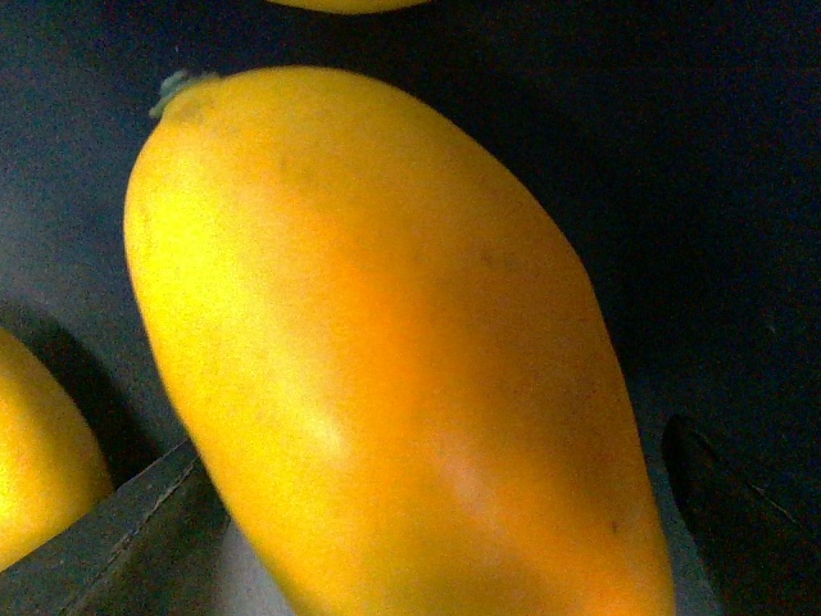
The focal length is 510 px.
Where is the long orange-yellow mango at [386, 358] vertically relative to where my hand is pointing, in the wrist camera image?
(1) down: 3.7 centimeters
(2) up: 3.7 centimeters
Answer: 2
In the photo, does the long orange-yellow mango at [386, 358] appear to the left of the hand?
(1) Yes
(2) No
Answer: 1
